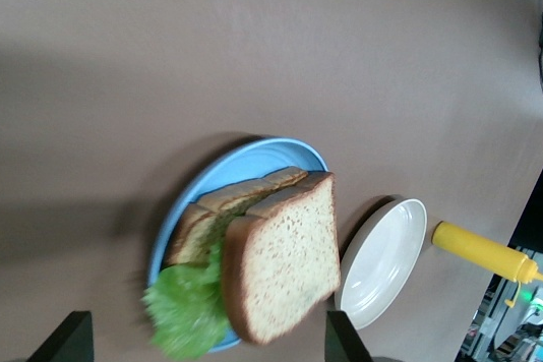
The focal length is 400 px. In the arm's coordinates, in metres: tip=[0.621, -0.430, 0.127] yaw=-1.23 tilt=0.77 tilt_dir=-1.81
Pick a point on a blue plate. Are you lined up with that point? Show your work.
Blue plate: at (251, 161)
Where the gripper would land if lowered vertically: (94, 197)
Offset right in the image ≈ 0.127 m
Offset up in the image ≈ -0.012 m, ignoring height (the point only appears above the landing spot because of the viewpoint)
Image right, in the arm's axes = (cos(yaw), sin(yaw)) = (cos(-1.23), sin(-1.23)) = (0.334, -0.942)
Image up, in the arm's axes = (-sin(yaw), cos(yaw)) = (0.942, 0.334)
Move = offset right × image right + offset up × image up = 0.127 × (0.334, -0.942) + (-0.012) × (0.942, 0.334) = (0.031, -0.124) m
Target = tip + move = (0.621, -0.430) + (0.031, -0.124) = (0.652, -0.554) m
Distance to move = √(0.031² + (-0.124)²) = 0.128 m
Lined up (within 0.02 m)? 0.128 ≥ 0.02, so no
